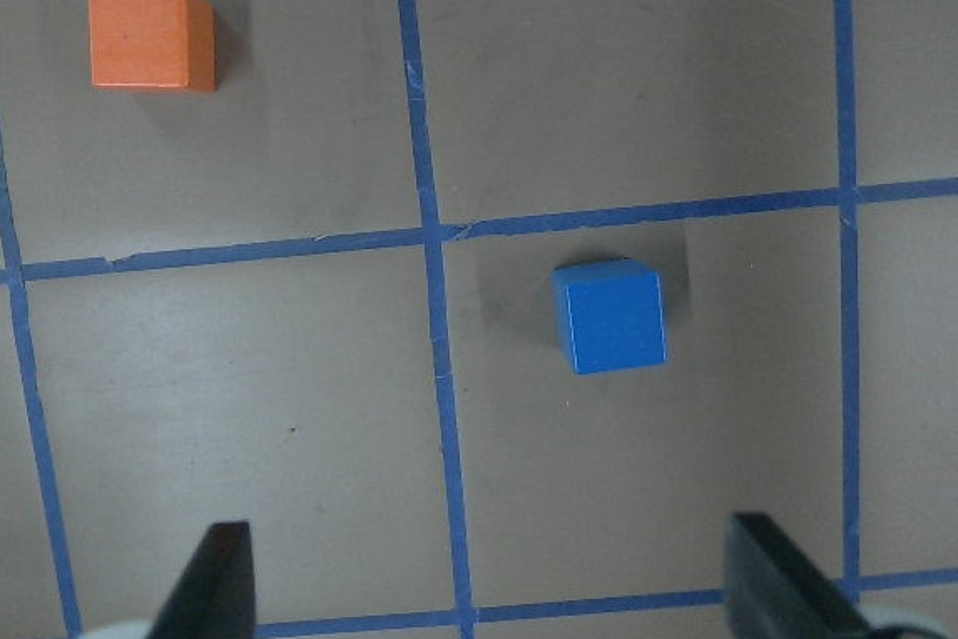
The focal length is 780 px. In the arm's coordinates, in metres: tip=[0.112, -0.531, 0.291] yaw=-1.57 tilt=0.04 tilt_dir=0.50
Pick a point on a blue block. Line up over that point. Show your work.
Blue block: at (611, 316)
Where the gripper would land: (458, 314)
Error right in the picture ≈ 0.078 m
Error up in the picture ≈ 0.006 m
Picture right, in the arm's axes = (cos(yaw), sin(yaw)) = (cos(-1.57), sin(-1.57)) = (0.001, -1.000)
Picture up, in the arm's axes = (-sin(yaw), cos(yaw)) = (1.000, 0.001)
Move = error right * picture right + error up * picture up = 0.078 * (0.001, -1.000) + 0.006 * (1.000, 0.001) = (0.006, -0.078) m
New position = tip + move = (0.112, -0.531) + (0.006, -0.078) = (0.118, -0.609) m
Length of the move = sqrt(0.006^2 + (-0.078)^2) = 0.078 m
Already lined up (within 0.02 m)? 0.078 >= 0.02, so no
